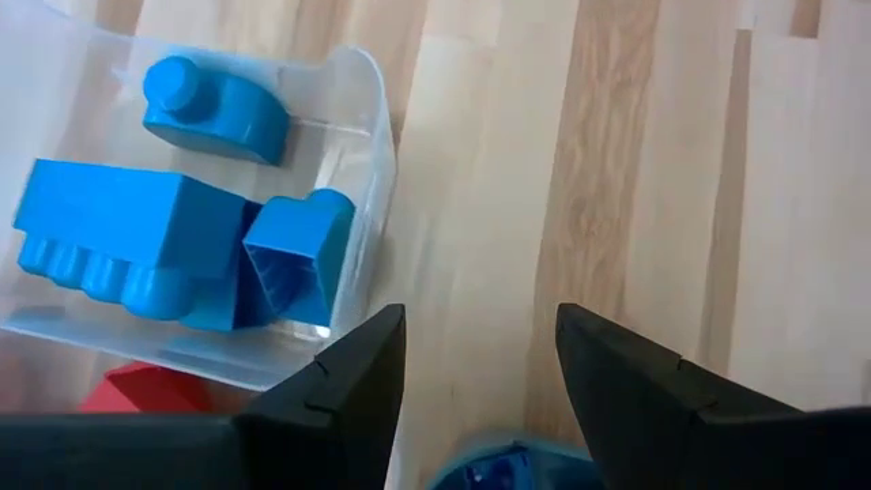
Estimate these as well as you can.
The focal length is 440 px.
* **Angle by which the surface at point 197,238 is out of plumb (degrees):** 25
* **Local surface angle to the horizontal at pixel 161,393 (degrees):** 87
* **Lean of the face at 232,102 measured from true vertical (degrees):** 56
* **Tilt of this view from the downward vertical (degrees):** 7
